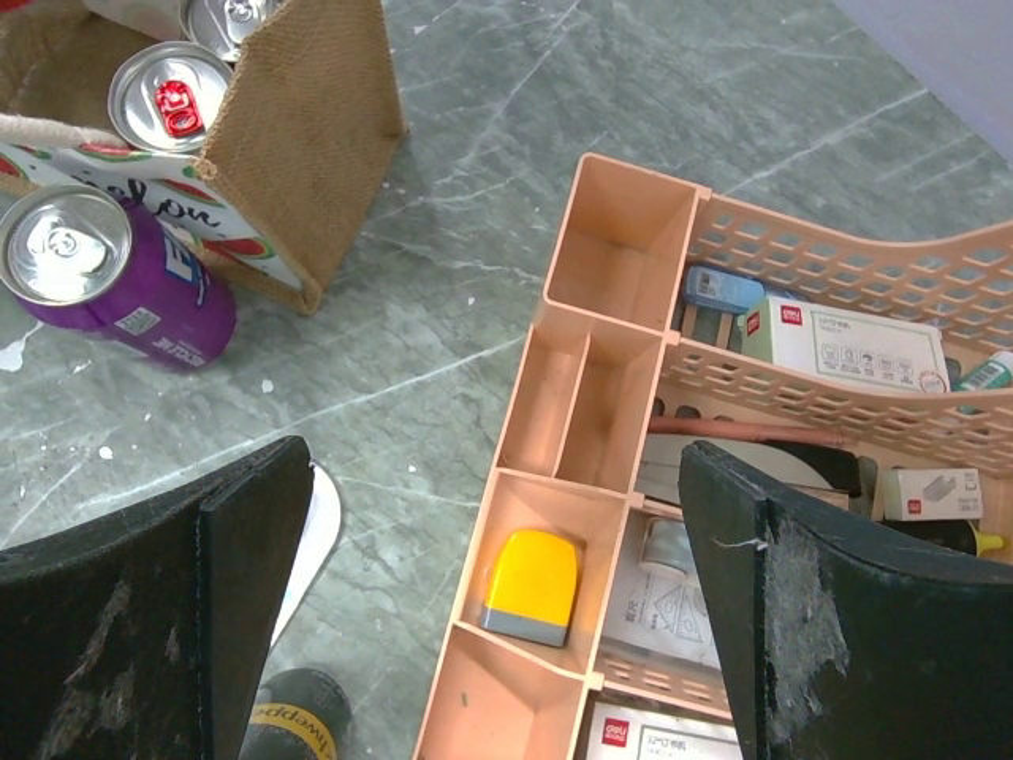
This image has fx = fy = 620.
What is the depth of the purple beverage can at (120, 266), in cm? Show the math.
True size ≈ 6.0 cm
Endpoints: (96, 335), (142, 205)
Apparent size = sqrt((142 - 96)^2 + (335 - 205)^2) = 138 px
Depth = focal length * true size / apparent size = 620 * 6.0 / 138 = 27.0 cm
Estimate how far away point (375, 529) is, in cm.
35.5
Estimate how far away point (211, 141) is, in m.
0.229
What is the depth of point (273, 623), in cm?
12.3
